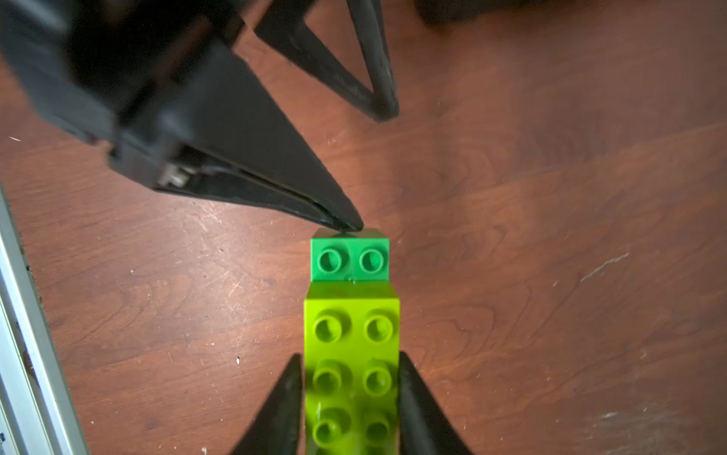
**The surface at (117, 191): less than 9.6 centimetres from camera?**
nope

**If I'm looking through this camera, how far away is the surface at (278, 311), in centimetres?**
Estimated at 24 centimetres.

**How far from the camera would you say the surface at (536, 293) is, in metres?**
About 0.25 metres from the camera.

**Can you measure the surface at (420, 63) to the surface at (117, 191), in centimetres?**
They're about 29 centimetres apart.

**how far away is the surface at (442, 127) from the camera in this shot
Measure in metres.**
It's about 0.23 metres away.

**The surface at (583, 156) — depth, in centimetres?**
The surface at (583, 156) sits about 24 centimetres away.

